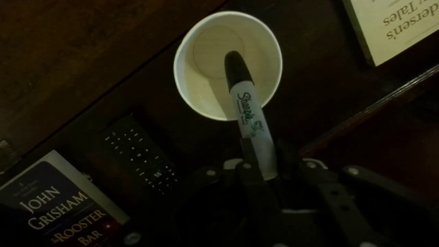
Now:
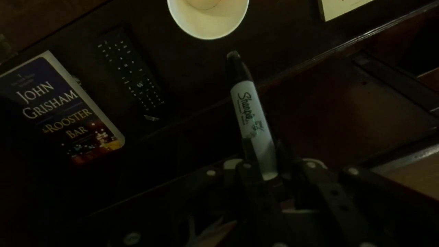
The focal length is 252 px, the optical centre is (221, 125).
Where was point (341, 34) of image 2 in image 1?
[397, 77]
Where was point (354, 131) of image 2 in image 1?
out of view
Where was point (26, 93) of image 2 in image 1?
[31, 202]
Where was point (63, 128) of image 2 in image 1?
[75, 235]
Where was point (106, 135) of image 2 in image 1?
hidden
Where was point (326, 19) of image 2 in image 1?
[376, 63]
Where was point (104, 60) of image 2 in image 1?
[114, 153]
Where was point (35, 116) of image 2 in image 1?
[42, 226]
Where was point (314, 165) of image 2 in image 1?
on the gripper
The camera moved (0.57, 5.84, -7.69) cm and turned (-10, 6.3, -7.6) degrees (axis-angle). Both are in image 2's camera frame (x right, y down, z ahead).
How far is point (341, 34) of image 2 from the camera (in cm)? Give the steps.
Match in image 1: (397, 77)
Lens distortion: small
With the camera's turn undone = (397, 77) rotated by (10, -6.3, 7.6) degrees = (372, 56)
Disparity in x = 372 − 341 = 31 px
Pixels from centre = 372 − 221 = 151 px
Depth = (focal length × move right − pixels from centre × move ahead) ÷ disparity = (252 × 0.57 − 151 × (-7.69)) ÷ 31 = (143.64 − (-1161.19)) ÷ 31 = 1304.83 ÷ 31 = 42.1 cm
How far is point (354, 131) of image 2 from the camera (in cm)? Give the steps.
Match in image 1: out of view, so can't triangulate
Estimated depth ≈ 30.7 cm
